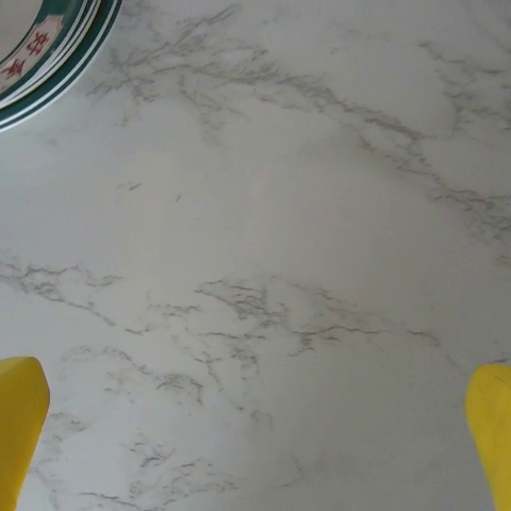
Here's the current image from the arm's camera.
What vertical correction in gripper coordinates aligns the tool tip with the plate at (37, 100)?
up by 1.5 inches
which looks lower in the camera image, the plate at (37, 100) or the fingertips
the fingertips
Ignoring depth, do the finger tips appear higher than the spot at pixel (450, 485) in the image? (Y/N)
Y
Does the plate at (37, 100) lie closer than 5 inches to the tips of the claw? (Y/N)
N
